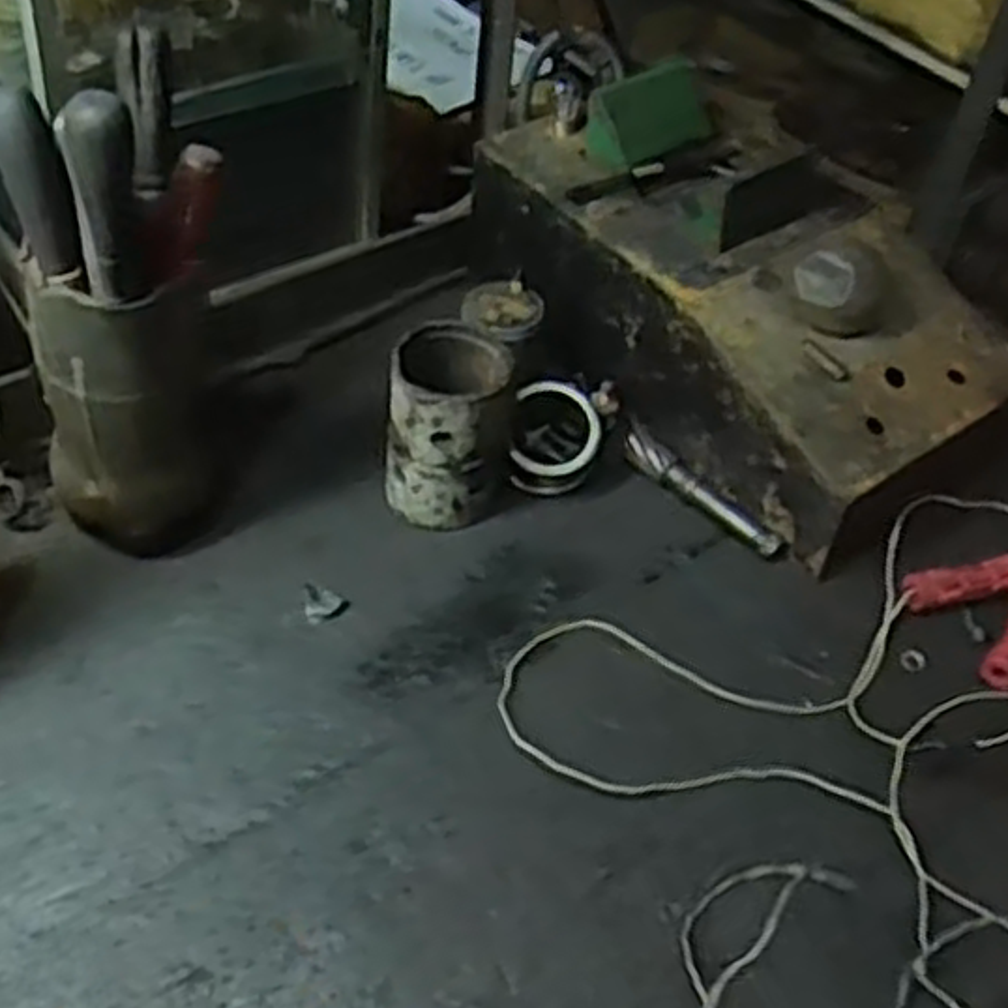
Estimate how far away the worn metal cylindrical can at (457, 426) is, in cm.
73.9
